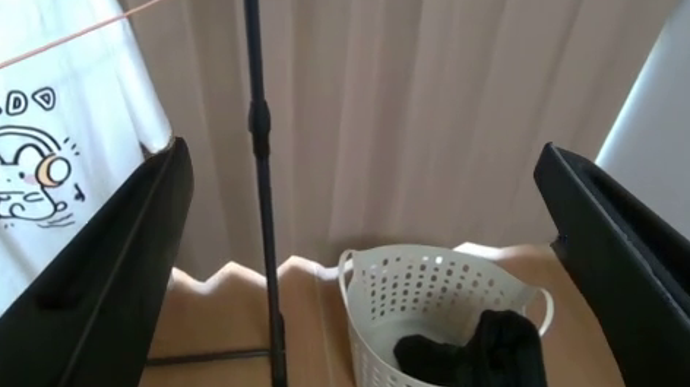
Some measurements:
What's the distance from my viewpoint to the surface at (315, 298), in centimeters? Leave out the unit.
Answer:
147.3
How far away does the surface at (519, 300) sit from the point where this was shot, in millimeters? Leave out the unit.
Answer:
1107
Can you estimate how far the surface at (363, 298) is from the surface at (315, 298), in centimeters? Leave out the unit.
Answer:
28.3
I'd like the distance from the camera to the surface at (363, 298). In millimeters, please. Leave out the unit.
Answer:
1233
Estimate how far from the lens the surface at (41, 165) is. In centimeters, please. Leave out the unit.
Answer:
72.3
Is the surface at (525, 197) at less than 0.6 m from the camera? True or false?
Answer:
false
